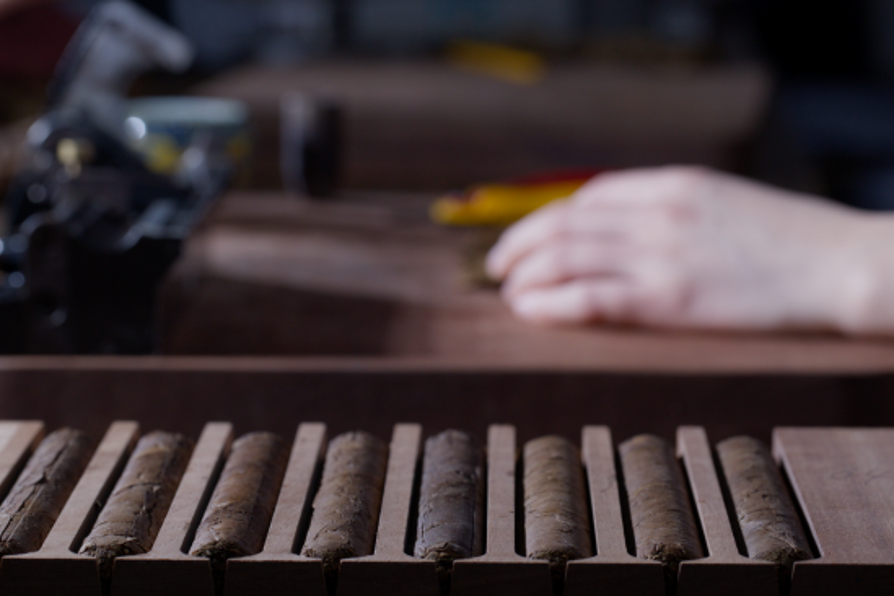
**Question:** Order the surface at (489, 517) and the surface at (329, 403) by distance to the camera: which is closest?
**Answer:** surface at (489, 517)

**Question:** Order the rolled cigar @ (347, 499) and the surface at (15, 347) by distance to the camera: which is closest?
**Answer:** rolled cigar @ (347, 499)

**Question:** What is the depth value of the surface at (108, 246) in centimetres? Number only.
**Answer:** 69.9

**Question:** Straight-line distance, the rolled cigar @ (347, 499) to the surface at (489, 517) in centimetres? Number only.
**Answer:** 4.4

